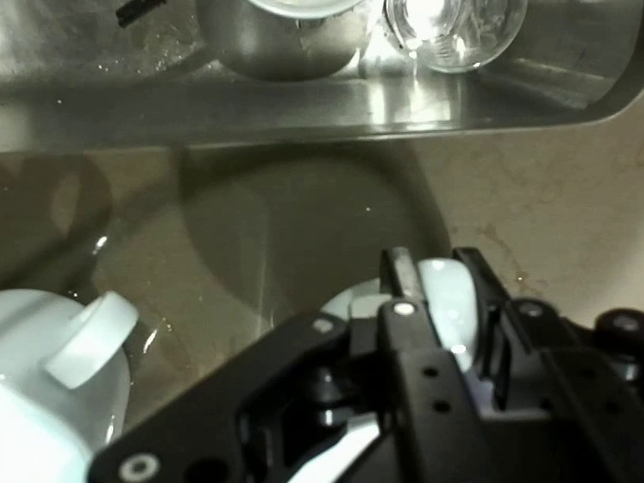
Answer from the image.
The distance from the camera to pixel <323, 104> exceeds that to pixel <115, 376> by 15.0cm.
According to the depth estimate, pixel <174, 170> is 22.2cm from the camera.
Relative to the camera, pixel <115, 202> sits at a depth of 22.5cm.
